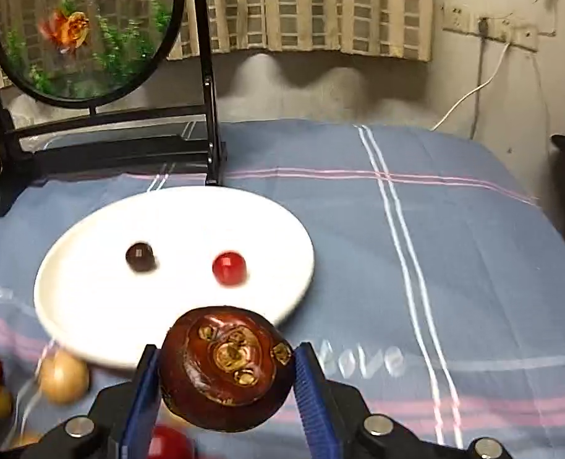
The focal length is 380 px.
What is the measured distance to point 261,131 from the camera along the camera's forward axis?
640 millimetres

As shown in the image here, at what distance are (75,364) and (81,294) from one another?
0.10m

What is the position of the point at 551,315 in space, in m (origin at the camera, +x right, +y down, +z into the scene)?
(0.257, 0.073, 0.286)

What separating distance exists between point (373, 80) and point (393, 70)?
69 mm

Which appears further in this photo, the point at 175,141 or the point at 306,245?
the point at 175,141

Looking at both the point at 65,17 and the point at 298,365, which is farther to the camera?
the point at 65,17

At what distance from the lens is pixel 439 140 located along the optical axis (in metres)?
0.60

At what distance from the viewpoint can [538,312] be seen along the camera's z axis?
0.29 meters

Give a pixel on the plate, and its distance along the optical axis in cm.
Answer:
(69, 280), 32.6 cm

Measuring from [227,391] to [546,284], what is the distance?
0.37 metres

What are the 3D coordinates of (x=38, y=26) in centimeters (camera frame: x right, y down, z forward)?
(-32.2, -29.2, 39.1)

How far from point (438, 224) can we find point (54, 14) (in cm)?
55.3

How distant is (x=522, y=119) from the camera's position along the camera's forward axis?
3.372 feet

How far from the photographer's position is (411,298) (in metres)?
0.32

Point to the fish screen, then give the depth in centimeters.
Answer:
(87, 8), 39.0 centimeters

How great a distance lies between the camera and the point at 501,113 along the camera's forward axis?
3.385ft

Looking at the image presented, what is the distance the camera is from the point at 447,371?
24.9cm

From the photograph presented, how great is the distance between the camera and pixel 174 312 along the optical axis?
0.31m

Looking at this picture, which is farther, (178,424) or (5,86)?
(5,86)
